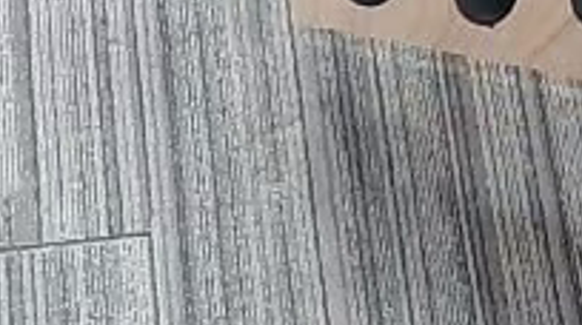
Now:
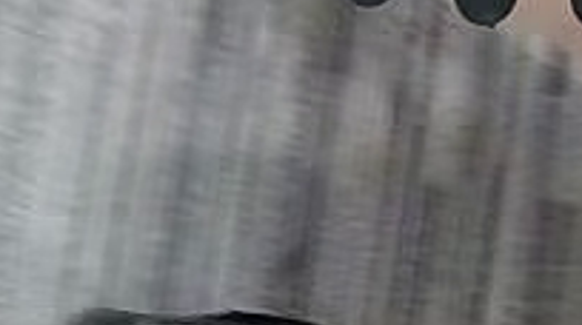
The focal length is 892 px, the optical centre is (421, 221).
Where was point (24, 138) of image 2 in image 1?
[238, 315]
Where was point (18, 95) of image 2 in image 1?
[222, 280]
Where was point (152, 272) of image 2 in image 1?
out of view
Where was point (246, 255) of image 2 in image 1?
out of view
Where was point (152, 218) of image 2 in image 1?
out of view
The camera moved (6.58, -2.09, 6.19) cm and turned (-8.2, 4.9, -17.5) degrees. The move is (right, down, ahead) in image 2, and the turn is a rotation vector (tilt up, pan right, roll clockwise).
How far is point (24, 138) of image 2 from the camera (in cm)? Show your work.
In image 1: (238, 315)
Lens distortion: small
Without the rotation = (238, 315) rotated by (8.2, -4.9, 17.5) degrees = (157, 117)
Disparity in x = 157 - 24 = 133 px
Pixels from centre = 157 - 421 = -264 px
Depth = (focal length · move right - pixels from centre · move ahead) / disparity = (892 · 6.58 - (-264) · 6.19) / 133 = (5869.36 - (-1634.16)) / 133 = 7503.52 / 133 = 56.4 cm
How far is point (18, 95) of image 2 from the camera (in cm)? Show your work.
In image 1: (222, 280)
Lens distortion: small
Without the rotation = (222, 280) rotated by (8.2, -4.9, 17.5) degrees = (151, 78)
Disparity in x = 151 - 18 = 133 px
Pixels from centre = 151 - 421 = -270 px
Depth = (focal length · move right - pixels from centre · move ahead) / disparity = (892 · 6.58 - (-270) · 6.19) / 133 = (5869.36 - (-1671.3)) / 133 = 7540.66 / 133 = 56.7 cm
